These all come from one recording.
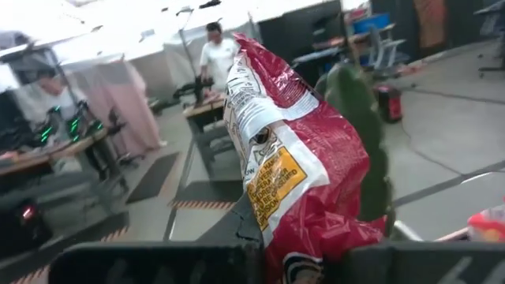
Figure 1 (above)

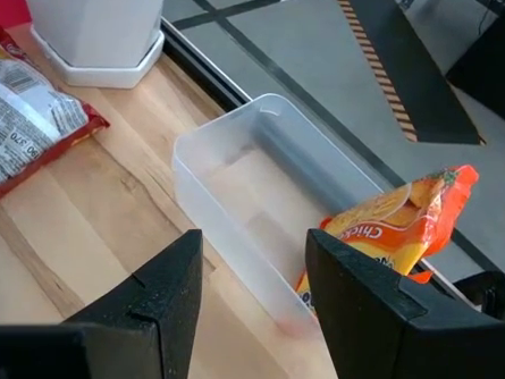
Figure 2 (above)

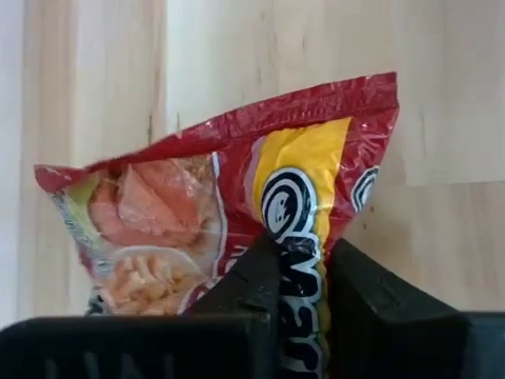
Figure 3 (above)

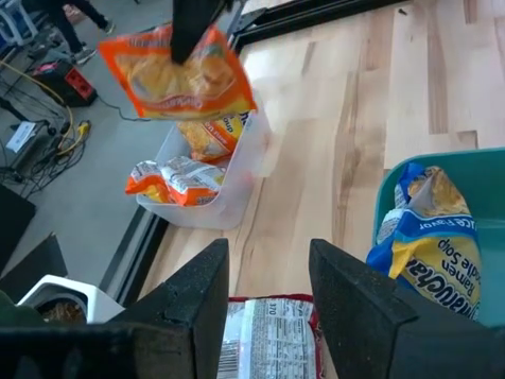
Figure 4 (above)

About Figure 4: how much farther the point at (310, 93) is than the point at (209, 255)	0.4m
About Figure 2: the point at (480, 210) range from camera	1.7m
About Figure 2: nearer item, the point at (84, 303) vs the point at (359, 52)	the point at (84, 303)
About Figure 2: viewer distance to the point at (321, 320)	0.1m
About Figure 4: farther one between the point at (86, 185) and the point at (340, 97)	the point at (86, 185)
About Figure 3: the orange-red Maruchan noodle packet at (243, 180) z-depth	0.1m
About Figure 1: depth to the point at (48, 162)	2.7m
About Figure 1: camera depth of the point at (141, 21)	3.9m
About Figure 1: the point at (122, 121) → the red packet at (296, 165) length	4.7m
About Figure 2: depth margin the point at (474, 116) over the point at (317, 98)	0.3m
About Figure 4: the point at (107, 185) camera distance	2.2m
